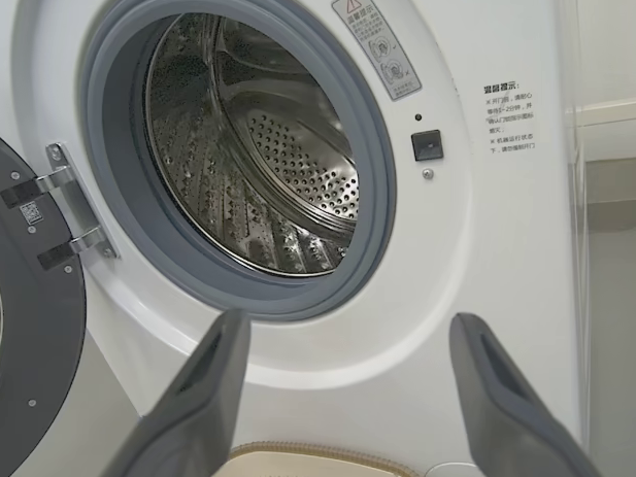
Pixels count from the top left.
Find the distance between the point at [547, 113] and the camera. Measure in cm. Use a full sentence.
In camera coordinates, the point at [547, 113] has a depth of 30.9 cm.
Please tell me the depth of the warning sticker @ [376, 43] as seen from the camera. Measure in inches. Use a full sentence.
Measured from the camera, the warning sticker @ [376, 43] is 13.7 in away.
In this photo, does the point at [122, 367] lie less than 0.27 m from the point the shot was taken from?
No.
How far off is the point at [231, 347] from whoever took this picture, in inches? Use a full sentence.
From the viewpoint of this photo, the point at [231, 347] is 3.4 in away.
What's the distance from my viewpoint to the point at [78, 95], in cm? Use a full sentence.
The range from the camera to the point at [78, 95] is 48.4 cm.
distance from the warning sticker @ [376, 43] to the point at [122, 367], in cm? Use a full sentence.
The point at [122, 367] lies at a distance from the warning sticker @ [376, 43] of about 53.0 cm.
